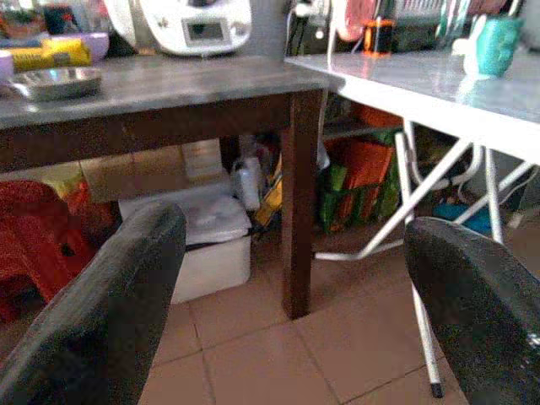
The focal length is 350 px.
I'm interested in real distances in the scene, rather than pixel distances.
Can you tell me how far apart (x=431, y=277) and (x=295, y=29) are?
3.981ft

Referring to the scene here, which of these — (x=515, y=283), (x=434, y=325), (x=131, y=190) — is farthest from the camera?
(x=131, y=190)

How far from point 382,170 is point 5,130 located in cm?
107.9

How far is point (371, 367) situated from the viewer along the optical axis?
0.905 metres

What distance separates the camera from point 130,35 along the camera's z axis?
3.352 ft

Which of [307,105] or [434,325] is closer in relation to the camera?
[434,325]

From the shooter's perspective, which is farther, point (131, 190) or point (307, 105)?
point (131, 190)

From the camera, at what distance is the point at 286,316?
3.427 ft

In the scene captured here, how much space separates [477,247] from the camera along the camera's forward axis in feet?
0.248

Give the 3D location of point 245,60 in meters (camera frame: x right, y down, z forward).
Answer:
(-0.073, -0.355, 0.863)

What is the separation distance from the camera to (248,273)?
1149mm

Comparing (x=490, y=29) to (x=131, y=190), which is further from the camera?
(x=131, y=190)

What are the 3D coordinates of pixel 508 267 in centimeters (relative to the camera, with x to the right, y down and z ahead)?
(4.7, 1.4, 6.9)

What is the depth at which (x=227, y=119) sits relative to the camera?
624 millimetres

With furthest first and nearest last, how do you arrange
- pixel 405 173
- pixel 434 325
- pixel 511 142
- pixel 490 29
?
pixel 405 173
pixel 490 29
pixel 511 142
pixel 434 325

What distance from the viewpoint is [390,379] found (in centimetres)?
87.7

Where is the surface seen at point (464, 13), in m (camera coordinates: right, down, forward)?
(0.587, -0.578, 1.049)

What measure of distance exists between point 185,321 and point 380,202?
0.830 metres

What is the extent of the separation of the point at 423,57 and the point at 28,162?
35.72 inches

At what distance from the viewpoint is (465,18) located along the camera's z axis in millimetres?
1102

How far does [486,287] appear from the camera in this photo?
0.220 ft

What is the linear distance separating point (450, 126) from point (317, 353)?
705 mm

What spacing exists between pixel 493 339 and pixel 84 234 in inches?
48.85
